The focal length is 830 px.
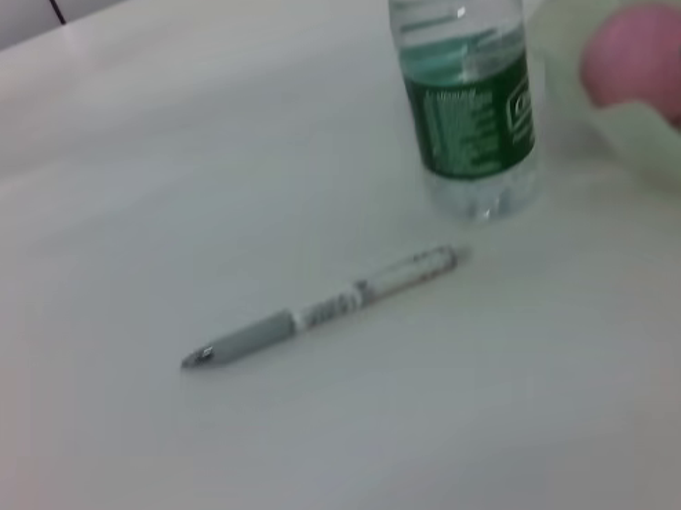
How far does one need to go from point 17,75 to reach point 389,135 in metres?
0.375

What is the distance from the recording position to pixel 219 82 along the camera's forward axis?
2.050 ft

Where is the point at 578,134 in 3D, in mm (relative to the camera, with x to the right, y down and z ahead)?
(134, -68, 466)

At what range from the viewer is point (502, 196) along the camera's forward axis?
418mm

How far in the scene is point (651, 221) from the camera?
0.400 meters

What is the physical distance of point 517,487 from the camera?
0.310m

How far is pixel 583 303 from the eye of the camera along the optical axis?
1.215ft

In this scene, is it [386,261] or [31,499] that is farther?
[386,261]

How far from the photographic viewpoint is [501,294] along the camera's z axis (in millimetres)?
388

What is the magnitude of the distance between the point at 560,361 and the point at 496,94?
12.5 centimetres

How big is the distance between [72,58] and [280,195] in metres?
0.324

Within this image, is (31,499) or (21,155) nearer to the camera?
(31,499)

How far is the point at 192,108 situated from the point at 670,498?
1.406 feet

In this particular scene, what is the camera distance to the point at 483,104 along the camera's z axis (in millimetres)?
383

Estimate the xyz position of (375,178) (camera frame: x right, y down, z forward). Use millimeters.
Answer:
(20, -44, 484)

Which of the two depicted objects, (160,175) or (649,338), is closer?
(649,338)

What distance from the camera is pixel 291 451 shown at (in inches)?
13.72

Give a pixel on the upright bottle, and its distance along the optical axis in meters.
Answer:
(465, 95), 0.381 meters
